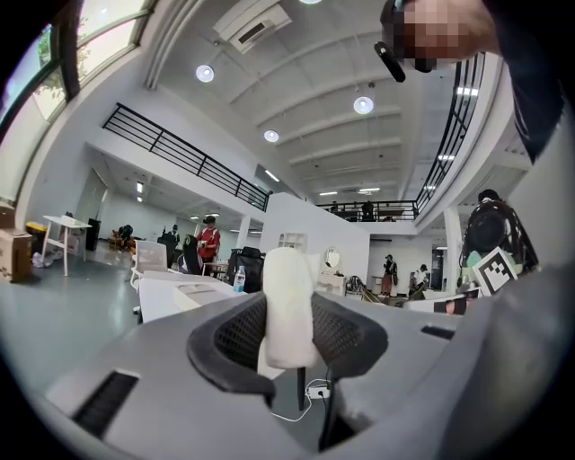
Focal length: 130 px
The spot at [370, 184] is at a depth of 6.45m.
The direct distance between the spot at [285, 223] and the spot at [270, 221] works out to 0.65m.
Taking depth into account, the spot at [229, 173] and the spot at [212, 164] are 0.65m apart.
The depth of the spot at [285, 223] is 4.72m.
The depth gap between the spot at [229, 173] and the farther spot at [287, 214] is 0.83m.
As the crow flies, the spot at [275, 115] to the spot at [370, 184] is 5.76m.
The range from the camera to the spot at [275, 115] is 3.88m.
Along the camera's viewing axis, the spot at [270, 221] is 5.05m out.
